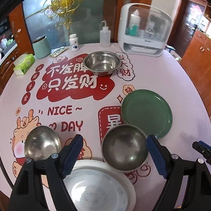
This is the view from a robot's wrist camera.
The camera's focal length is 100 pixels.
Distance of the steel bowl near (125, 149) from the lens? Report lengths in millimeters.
Somewhere near 221 mm.
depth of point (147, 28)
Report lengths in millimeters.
About 363 mm from the camera.
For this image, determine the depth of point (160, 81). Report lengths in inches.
Depth: 15.1 in.
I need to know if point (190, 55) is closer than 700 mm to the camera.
No
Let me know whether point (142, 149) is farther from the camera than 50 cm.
No
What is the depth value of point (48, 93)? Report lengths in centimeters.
34.7 cm.
